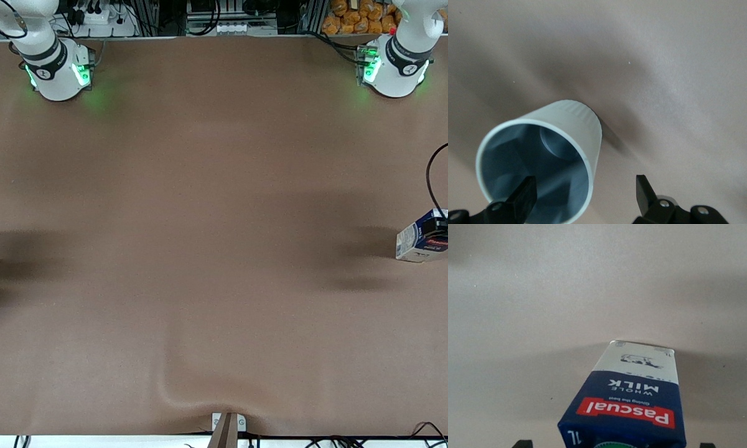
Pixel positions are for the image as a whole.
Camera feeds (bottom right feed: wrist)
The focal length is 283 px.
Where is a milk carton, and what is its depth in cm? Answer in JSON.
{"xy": [625, 421], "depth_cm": 15.8}
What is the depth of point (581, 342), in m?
0.337
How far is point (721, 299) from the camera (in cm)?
31.2
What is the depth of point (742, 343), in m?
0.324
